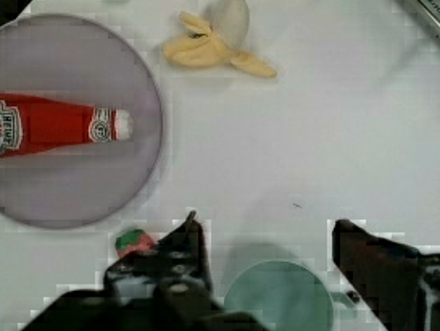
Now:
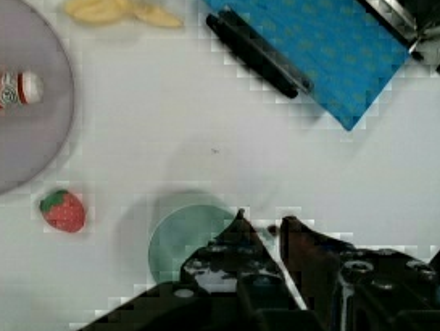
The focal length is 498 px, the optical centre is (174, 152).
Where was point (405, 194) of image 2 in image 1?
[286, 148]
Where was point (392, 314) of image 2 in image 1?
on the gripper
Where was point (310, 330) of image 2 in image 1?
on the gripper
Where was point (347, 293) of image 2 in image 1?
on the gripper
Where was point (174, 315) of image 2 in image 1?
on the gripper
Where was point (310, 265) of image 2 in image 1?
on the gripper
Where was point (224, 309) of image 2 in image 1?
on the gripper
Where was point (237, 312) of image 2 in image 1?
on the gripper
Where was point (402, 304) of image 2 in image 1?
on the gripper
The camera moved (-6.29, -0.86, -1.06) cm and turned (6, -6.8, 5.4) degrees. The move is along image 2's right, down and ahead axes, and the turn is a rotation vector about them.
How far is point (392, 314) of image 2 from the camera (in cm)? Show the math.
Same point in image 1: it moves with the camera, so can't triangulate
Depth ≈ 9.8 cm
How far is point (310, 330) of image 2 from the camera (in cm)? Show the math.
Same point in image 1: it moves with the camera, so can't triangulate
Depth ≈ 8.6 cm
